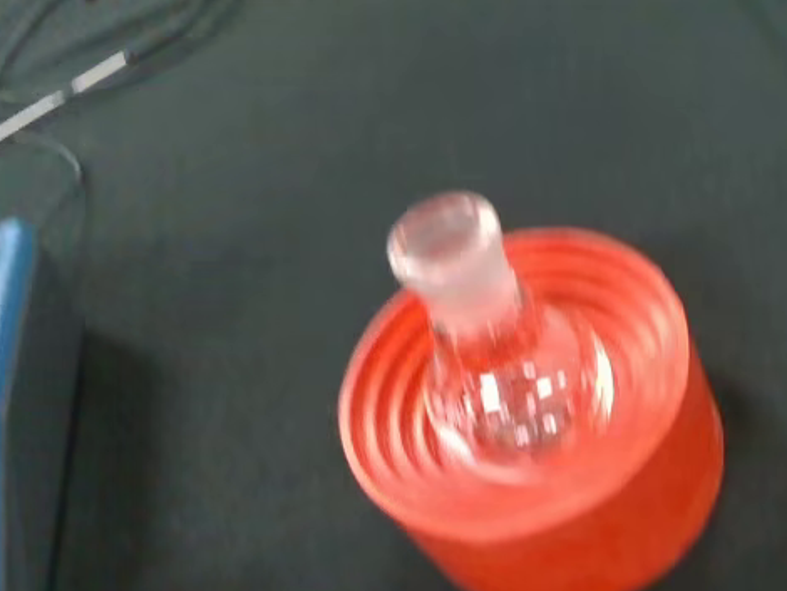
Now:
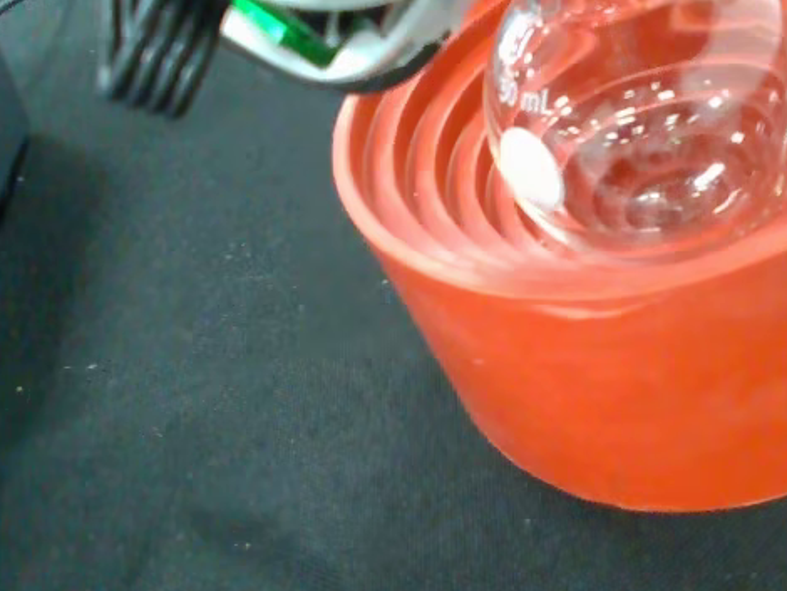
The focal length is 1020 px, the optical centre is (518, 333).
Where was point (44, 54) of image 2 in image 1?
[78, 253]
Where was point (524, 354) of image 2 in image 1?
[457, 553]
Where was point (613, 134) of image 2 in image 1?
[496, 414]
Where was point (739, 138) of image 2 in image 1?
[566, 410]
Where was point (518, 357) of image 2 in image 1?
[453, 554]
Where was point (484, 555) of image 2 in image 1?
out of view
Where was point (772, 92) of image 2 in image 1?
[580, 387]
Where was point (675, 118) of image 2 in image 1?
[530, 402]
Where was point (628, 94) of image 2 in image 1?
[502, 393]
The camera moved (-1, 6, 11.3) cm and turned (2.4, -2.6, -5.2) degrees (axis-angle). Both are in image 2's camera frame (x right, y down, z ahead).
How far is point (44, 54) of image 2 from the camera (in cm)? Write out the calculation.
Same point in image 1: (78, 253)
Lens distortion: small
Without the rotation = (78, 253) rotated by (-2.4, 2.6, 5.2) degrees = (140, 260)
Parallax in y = 260 - 54 = 206 px
Pixels from centre = 260 - 333 = -73 px
Depth = (focal length * move down - pixels from centre * move ahead) / parallax = (1020 * 6 - (-73) * 11.3) / 206 = (6120 - (-824.9)) / 206 = 6944.9 / 206 = 33.7 cm
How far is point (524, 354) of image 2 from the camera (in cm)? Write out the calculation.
Same point in image 1: (457, 553)
Lens distortion: small
Without the rotation = (457, 553) rotated by (-2.4, 2.6, 5.2) degrees = (481, 593)
Parallax in y = 593 - 354 = 239 px
Pixels from centre = 593 - 333 = 260 px
Depth = (focal length * move down - pixels from centre * move ahead) / parallax = (1020 * 6 - 260 * 11.3) / 239 = (6120 - 2938) / 239 = 3182 / 239 = 13.3 cm
